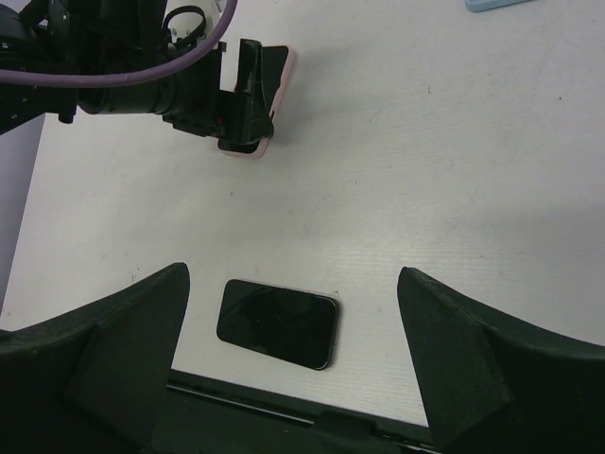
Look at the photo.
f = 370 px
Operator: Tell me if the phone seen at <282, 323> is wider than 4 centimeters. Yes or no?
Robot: yes
